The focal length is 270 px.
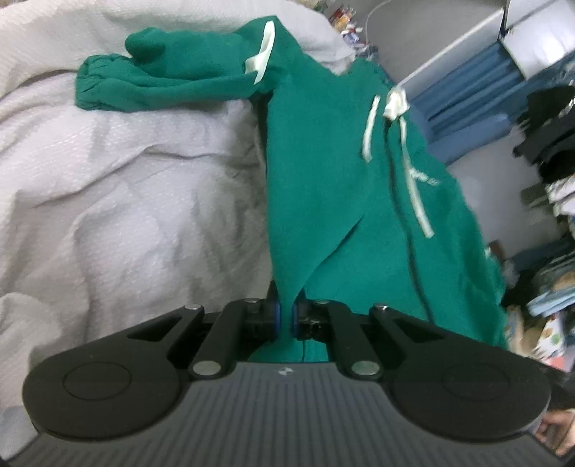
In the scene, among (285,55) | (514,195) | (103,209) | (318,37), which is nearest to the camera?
(103,209)

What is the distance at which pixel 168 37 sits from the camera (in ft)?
0.702

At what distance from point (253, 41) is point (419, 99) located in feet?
6.422

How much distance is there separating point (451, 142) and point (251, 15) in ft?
4.422

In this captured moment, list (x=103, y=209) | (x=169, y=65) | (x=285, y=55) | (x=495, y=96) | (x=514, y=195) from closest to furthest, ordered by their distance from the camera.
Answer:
1. (x=103, y=209)
2. (x=169, y=65)
3. (x=285, y=55)
4. (x=495, y=96)
5. (x=514, y=195)

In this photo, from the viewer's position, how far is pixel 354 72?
579 millimetres

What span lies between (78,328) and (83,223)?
87 mm

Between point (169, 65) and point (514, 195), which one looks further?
point (514, 195)

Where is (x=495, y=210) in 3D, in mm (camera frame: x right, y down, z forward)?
(1852, -149, 1869)

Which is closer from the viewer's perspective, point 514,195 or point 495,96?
point 495,96

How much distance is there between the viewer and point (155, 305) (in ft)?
0.685

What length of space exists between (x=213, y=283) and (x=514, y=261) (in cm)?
267.3

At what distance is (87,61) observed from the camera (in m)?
0.202

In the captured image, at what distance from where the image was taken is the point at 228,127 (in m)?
0.338

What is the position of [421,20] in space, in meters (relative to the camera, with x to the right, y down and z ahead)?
(0.689, -1.061, 0.942)

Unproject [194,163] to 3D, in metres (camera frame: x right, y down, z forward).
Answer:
(-0.104, -0.071, 0.286)

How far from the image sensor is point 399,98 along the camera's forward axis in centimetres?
62.0

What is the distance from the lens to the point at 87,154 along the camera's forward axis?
0.191 metres

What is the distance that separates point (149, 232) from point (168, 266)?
0.036 meters

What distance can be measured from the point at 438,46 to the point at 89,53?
1.440m

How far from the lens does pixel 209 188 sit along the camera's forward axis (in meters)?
0.288

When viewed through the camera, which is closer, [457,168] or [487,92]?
[487,92]

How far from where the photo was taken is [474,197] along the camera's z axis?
197.2 centimetres
